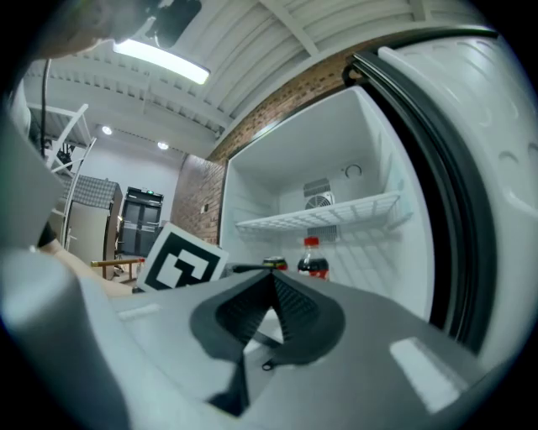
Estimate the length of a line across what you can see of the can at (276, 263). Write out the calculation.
Physical span ≈ 5.3 cm
Edge pixels: (263, 263), (286, 263)
Span in the image = 286 - 263 = 23 px
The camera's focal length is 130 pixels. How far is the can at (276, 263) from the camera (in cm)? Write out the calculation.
Depth = focal length × physical span / span in the image = 130 × 5.3 / 23 = 30.0 cm
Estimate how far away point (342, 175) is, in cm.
33.9
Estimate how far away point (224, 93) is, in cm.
133.0
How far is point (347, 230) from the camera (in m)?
0.30
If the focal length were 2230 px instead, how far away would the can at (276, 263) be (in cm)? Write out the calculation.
Depth = focal length × physical span / span in the image = 2230 × 5.3 / 23 = 513.9 cm
